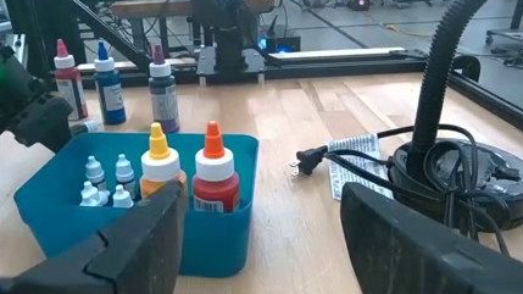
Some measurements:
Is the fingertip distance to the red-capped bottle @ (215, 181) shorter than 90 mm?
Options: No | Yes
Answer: No
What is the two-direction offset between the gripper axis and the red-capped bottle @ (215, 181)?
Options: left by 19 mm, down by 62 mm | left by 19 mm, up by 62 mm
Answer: left by 19 mm, down by 62 mm
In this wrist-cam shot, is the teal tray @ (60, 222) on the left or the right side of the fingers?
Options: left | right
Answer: left
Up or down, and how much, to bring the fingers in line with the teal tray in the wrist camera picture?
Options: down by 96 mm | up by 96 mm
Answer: down by 96 mm
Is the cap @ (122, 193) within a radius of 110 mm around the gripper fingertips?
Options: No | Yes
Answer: No
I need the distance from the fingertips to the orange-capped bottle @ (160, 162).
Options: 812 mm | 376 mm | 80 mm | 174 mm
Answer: 174 mm
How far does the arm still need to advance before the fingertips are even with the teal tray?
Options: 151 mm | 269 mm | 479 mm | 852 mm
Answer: 151 mm
